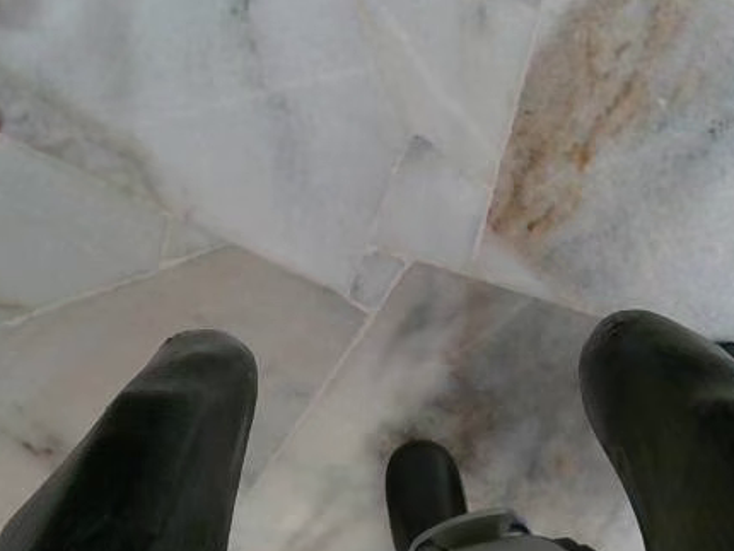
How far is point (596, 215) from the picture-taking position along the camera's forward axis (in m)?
0.64

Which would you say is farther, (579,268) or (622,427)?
(579,268)

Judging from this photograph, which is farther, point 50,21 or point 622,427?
point 50,21

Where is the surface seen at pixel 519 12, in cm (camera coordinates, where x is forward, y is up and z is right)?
(66.2, 24.6, 14.5)

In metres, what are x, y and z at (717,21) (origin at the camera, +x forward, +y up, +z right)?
(0.652, 0.238, 0.330)

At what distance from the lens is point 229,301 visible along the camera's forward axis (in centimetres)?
65.3

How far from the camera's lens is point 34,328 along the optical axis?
2.176ft

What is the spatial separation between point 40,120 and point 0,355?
0.23m

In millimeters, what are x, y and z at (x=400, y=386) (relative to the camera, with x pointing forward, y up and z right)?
(638, -105, 32)

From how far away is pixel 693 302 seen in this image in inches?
24.86

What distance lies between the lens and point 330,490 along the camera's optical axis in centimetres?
63.2

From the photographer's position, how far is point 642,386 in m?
0.09

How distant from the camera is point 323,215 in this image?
25.82 inches

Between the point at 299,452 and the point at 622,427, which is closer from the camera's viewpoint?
the point at 622,427

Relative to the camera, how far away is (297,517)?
0.63 m

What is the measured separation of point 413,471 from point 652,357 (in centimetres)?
54.8

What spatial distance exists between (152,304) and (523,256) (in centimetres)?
35.1

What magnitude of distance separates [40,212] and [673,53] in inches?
24.34

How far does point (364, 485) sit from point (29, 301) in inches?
14.36

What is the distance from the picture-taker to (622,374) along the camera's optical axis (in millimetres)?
92

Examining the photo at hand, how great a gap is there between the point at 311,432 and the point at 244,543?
121 millimetres
